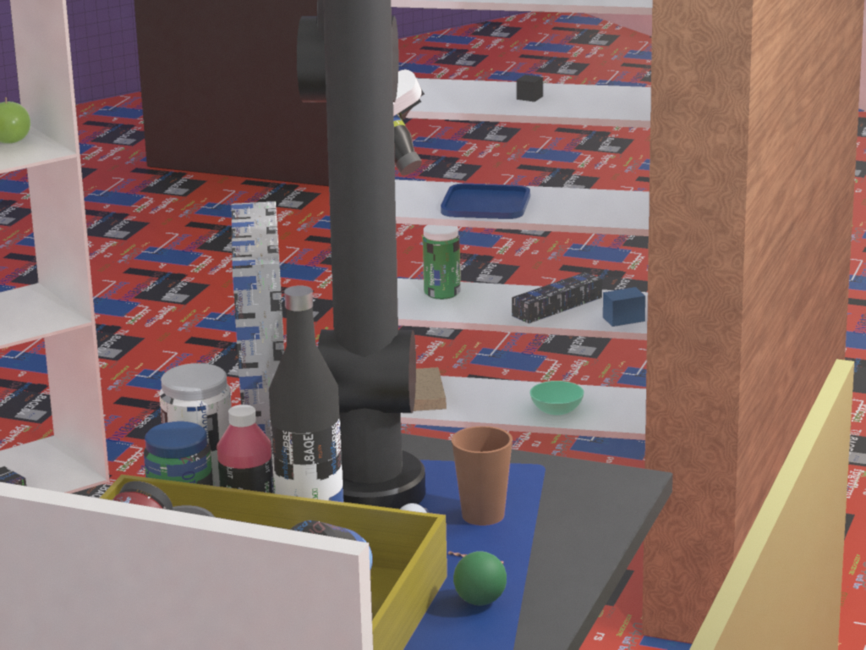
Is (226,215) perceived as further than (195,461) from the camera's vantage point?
Yes

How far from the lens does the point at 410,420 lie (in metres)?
4.171

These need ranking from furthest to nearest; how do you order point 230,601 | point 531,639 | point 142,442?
point 142,442, point 531,639, point 230,601

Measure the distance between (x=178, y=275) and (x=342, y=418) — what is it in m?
2.426

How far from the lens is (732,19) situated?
9.918 ft

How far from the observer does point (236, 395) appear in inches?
169.59

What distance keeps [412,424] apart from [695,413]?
0.996 meters

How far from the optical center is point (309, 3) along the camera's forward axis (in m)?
5.229

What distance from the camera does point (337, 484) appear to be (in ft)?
8.027

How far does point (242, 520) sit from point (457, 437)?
26.2cm

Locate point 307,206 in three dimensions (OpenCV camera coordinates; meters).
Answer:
(-0.299, -0.281, 5.275)

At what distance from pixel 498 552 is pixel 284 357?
32.3 centimetres

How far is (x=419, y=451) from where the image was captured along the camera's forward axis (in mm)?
2690

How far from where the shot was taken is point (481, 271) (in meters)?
4.872

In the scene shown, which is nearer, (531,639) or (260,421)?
(531,639)

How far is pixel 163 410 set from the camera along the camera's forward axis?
2.564m

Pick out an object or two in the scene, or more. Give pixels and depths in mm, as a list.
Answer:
- box (257, 304): 2487 mm
- cup (482, 472): 2476 mm

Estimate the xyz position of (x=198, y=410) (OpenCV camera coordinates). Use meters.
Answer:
(-0.270, 0.098, 2.543)
